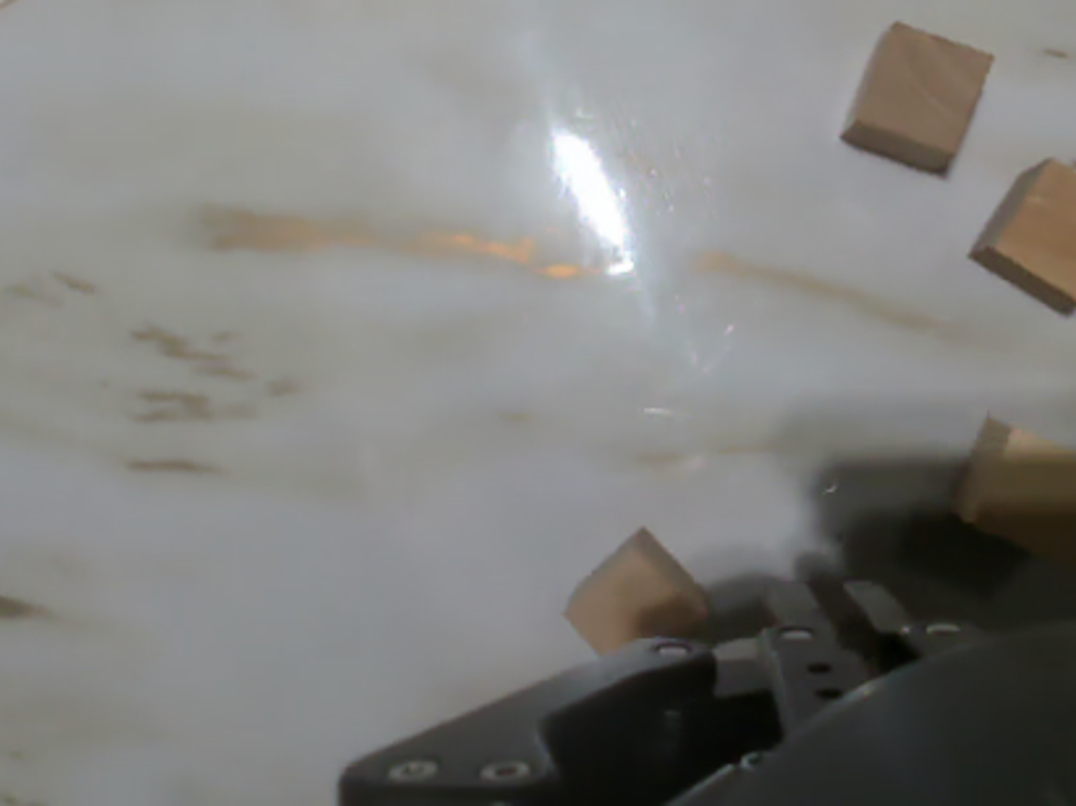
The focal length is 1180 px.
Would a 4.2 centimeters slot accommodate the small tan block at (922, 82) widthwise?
Yes
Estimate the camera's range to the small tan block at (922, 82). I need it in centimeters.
Around 32.4 centimeters
